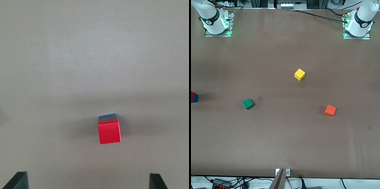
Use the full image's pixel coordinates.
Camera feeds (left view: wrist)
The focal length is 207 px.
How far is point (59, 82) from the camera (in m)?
0.559
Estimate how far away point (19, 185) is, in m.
0.136
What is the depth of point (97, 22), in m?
0.532
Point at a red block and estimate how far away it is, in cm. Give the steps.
Position in the image: (108, 131)
Endpoints: (107, 118), (110, 142)
Size in pixels = √((110 - 107)² + (142 - 118)²) = 24 px
True size ≈ 5.9 cm
Distance = focal length × true size / size in pixels = 207 × 5.9 / 24 = 50.9 cm
